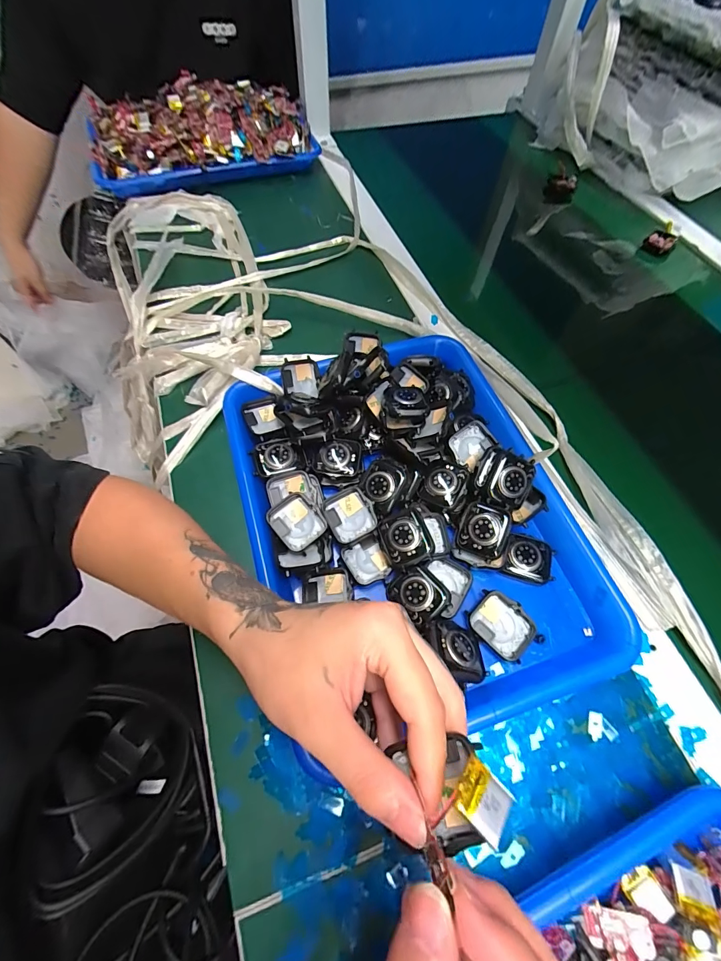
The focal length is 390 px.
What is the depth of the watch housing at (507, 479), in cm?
31.9
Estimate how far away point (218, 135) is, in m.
0.554
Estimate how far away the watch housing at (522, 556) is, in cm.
30.8
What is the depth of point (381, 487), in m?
0.318
